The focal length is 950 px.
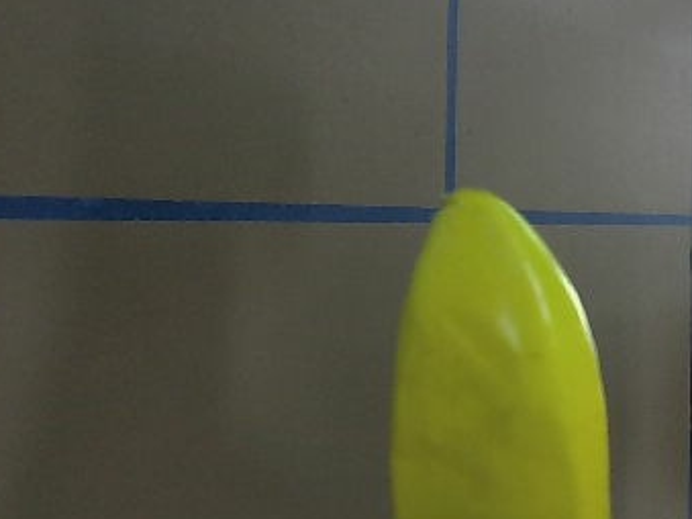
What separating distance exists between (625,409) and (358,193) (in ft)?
1.291

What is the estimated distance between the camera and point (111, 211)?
442 mm

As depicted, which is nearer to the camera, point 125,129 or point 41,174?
point 41,174

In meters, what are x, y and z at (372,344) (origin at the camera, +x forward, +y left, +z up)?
(0.579, -0.016, -0.051)

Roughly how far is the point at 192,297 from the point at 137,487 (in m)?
0.093

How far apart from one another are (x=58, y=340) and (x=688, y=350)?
676 millimetres

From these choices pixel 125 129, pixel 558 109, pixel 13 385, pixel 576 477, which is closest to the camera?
pixel 576 477

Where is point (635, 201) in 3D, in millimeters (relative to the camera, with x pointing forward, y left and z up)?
(825, -256, 51)

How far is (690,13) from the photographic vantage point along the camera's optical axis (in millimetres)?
896

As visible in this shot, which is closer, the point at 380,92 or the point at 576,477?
the point at 576,477

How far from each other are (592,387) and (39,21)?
33.1 centimetres

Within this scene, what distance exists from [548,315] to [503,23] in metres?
0.546

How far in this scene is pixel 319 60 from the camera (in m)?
0.533

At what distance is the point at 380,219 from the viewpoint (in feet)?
1.896

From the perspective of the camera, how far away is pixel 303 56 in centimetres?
52.4

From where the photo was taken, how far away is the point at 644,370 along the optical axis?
85.0 centimetres

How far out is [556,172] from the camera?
0.725m

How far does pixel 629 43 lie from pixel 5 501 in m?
0.622

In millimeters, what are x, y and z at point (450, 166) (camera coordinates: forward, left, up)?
(627, -70, 62)

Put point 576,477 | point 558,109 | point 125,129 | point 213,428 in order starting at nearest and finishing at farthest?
point 576,477 < point 125,129 < point 213,428 < point 558,109

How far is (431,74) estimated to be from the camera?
1.993ft

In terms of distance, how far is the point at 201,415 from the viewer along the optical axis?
0.486m

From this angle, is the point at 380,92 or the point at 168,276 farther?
the point at 380,92
